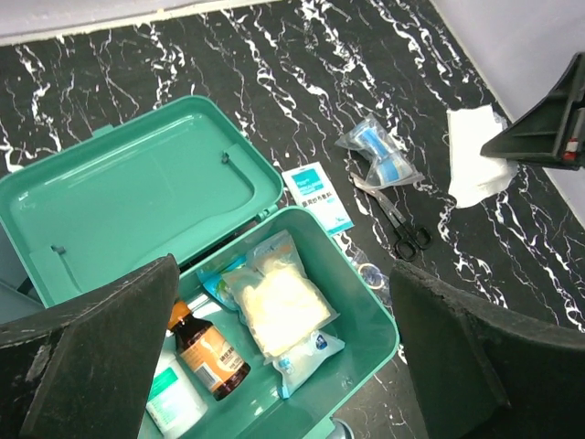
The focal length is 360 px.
Seen from the camera, the point at 327,266 lies at a depth of 34.8 centimeters.
The straight-line distance between the point at 102,219 and the point at 184,202 is 7.2 centimeters.
The point at 478,206 is at a depth of 53.0 centimeters.
Subtracting the depth of the point at 189,401 from that of the point at 128,117 gives 12.1 centimeters.
Of the point at 45,114 and the point at 184,202, the more remote from the camera is the point at 45,114.
The point at 478,206 and the point at 128,117 sit about 50.3 centimeters from each other.
